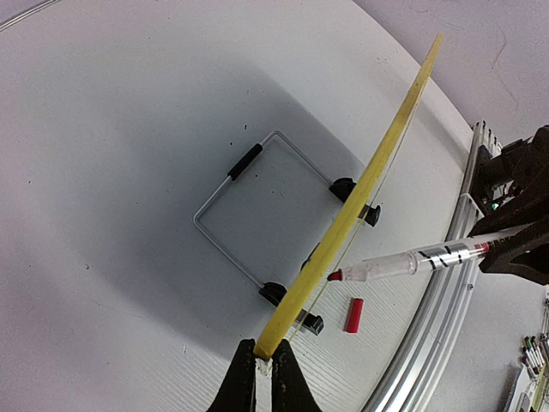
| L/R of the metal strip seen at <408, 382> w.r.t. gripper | Right |
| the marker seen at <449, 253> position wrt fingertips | 71 mm to the right, 26 mm up and 17 mm forward |
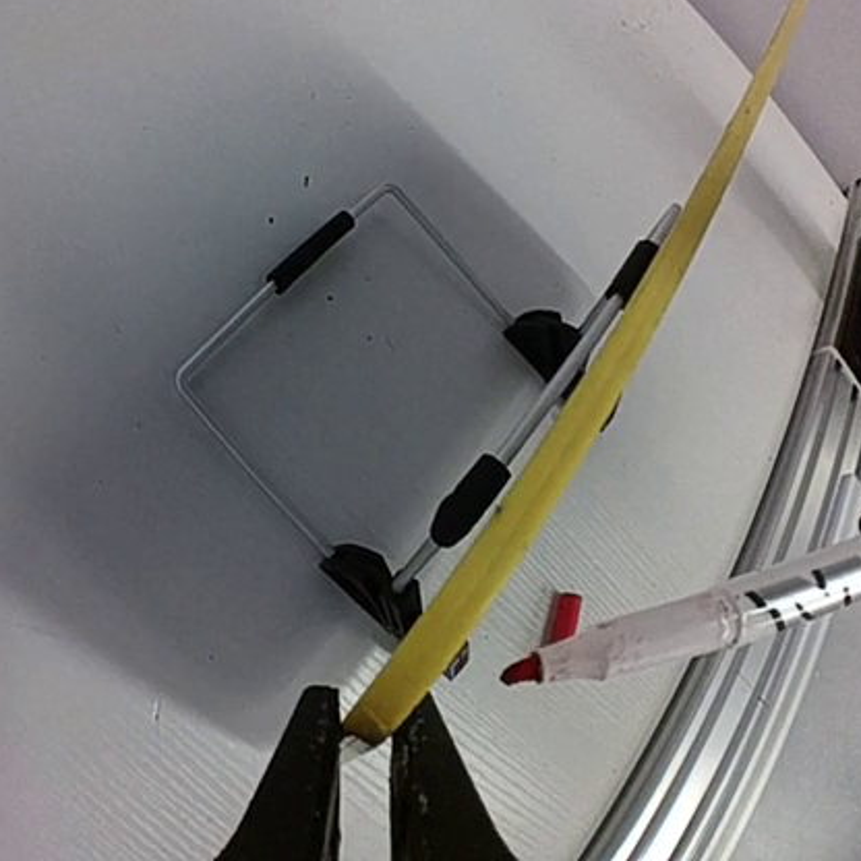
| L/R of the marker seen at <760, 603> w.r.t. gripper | Right |
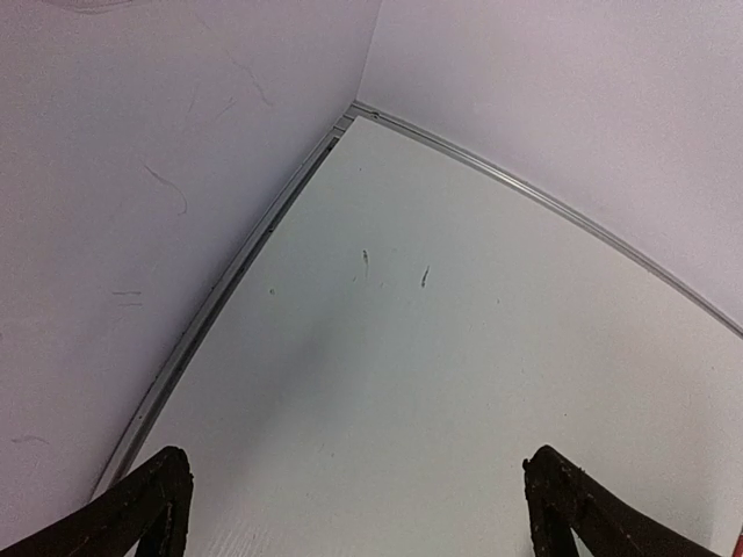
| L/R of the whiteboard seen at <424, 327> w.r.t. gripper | Right |
